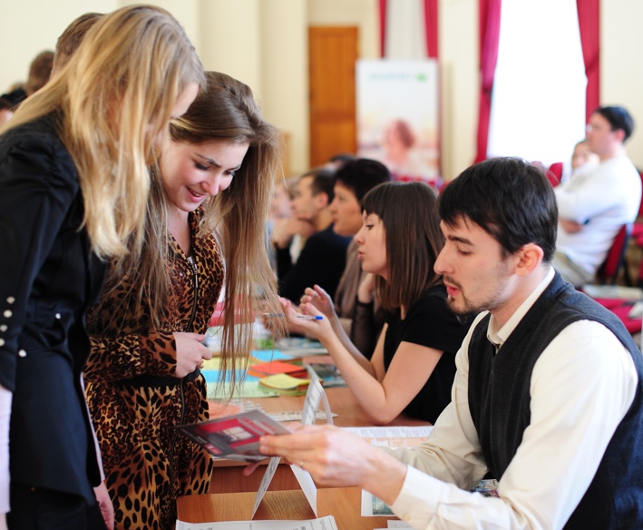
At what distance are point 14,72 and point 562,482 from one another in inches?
299

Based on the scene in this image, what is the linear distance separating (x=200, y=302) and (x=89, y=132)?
28.4 inches

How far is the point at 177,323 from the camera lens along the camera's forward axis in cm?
174

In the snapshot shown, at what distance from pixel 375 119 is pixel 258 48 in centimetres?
174

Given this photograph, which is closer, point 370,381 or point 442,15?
point 370,381

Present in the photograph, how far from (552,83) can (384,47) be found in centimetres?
304

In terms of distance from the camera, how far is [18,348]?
1.13 m

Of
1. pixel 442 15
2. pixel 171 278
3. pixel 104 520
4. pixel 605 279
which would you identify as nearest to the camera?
pixel 104 520

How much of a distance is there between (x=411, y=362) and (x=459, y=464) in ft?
1.92

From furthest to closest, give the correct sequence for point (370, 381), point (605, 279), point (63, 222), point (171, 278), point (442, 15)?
point (442, 15)
point (605, 279)
point (370, 381)
point (171, 278)
point (63, 222)

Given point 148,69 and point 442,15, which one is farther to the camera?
point 442,15

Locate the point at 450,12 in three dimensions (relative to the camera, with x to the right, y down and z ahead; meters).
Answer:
(1.43, -2.80, 8.66)

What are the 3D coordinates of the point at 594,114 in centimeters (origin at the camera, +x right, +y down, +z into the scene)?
(187, -103, 535)

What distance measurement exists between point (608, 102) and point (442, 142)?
9.15ft

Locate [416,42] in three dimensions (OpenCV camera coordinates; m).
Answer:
(1.14, -2.67, 9.38)

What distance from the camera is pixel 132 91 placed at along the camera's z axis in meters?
1.16

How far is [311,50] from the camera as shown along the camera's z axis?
9.66 m

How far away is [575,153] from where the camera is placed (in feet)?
20.4

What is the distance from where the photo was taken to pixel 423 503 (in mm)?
1239

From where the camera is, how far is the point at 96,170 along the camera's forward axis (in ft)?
3.80

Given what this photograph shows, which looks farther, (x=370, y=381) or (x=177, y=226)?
(x=370, y=381)

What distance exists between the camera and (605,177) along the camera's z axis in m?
5.11

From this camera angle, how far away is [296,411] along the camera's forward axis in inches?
90.4
